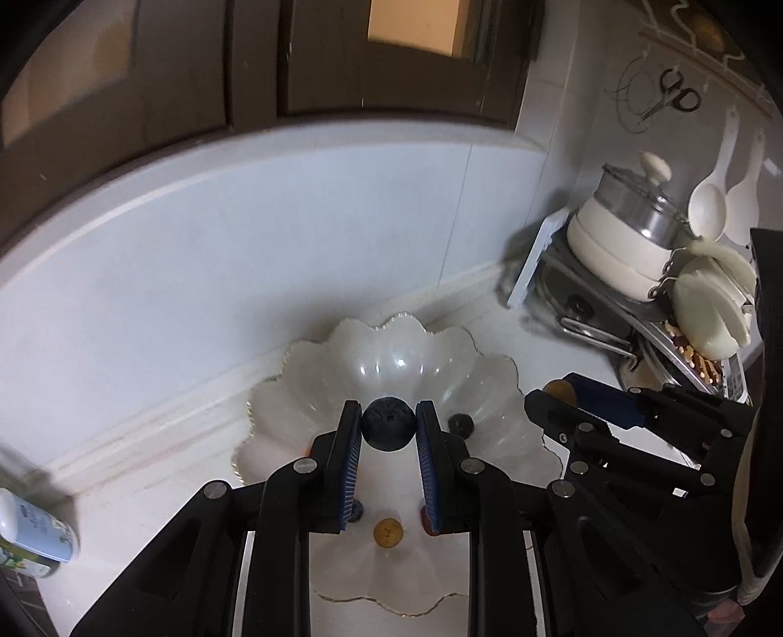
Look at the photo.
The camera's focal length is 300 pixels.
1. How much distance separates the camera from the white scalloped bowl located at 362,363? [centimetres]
around 32.2 centimetres
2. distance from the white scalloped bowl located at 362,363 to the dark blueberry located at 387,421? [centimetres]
around 21.2 centimetres
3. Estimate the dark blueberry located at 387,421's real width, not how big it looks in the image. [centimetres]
around 2.2 centimetres
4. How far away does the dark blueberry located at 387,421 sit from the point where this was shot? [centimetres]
around 11.2 centimetres
